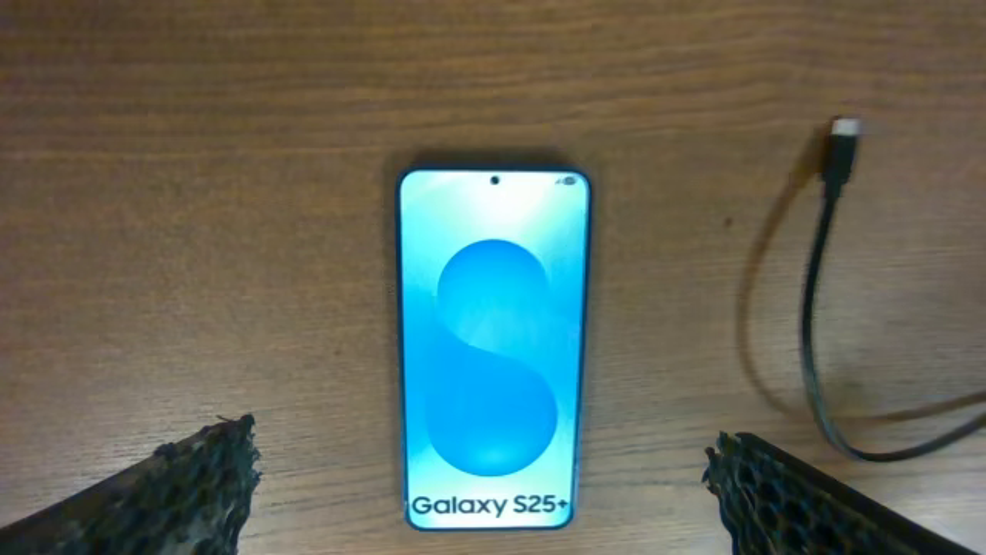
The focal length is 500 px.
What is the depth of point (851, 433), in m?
0.233
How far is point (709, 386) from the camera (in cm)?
22.4
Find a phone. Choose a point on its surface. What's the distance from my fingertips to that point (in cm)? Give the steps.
Where the fingertips would meet: at (489, 455), depth ≈ 9.5 cm
Phone: at (490, 222), depth ≈ 19.4 cm
Ahead = object depth - fingertip depth = 19.4 - 9.5 = 9.9 cm
Right of the fingertips ≈ 0.0 cm
Down from the fingertips ≈ -5.5 cm
Total distance = √(ahead² + right² + down²) = √(9.9² + 0.0² + (-5.5)²) = 11.3 cm
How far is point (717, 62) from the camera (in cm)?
19.5
